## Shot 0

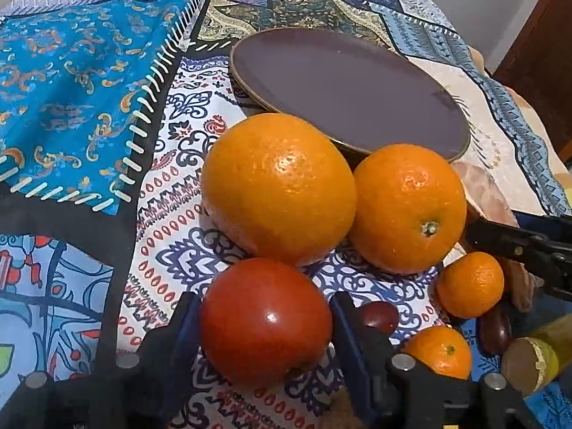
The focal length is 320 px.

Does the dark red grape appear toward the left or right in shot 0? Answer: Right.
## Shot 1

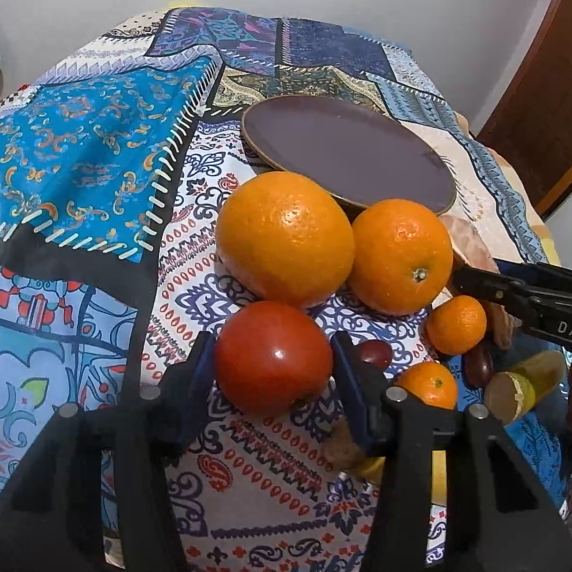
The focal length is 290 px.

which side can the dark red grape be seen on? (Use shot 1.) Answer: Right.
